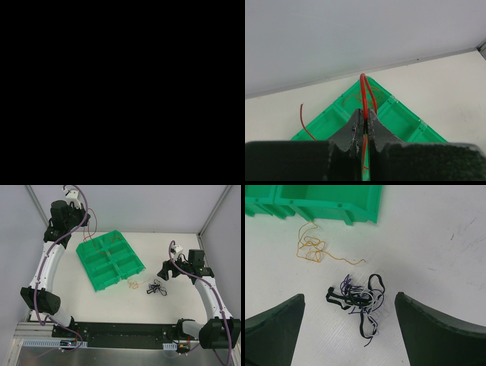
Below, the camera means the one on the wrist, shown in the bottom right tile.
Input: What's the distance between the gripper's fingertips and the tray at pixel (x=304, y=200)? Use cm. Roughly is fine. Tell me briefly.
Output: roughly 21 cm
